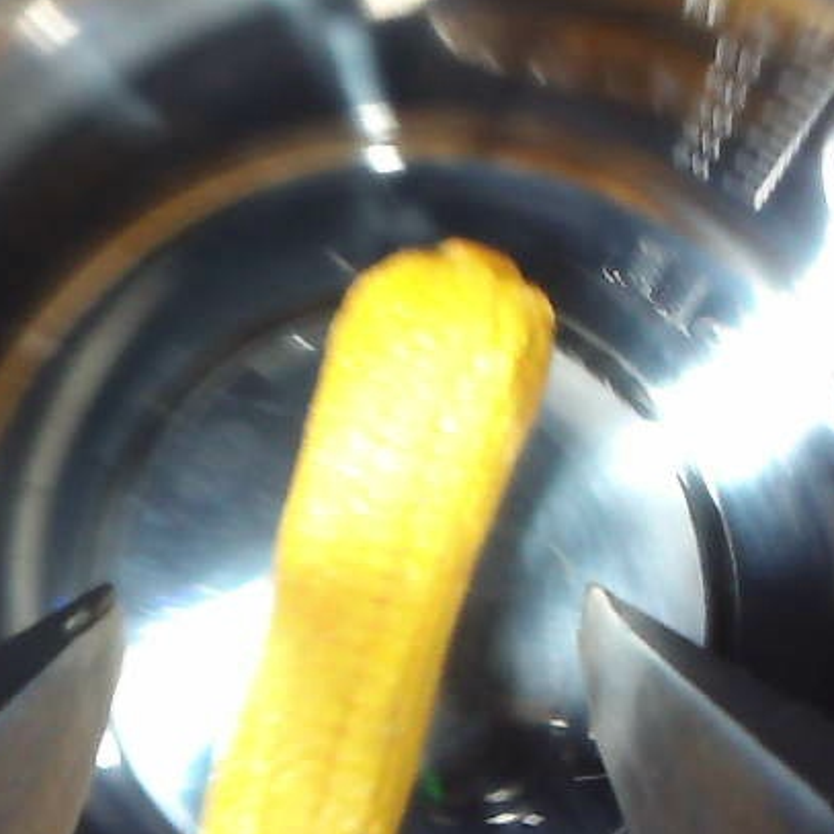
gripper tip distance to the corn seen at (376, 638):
1.7 centimetres.
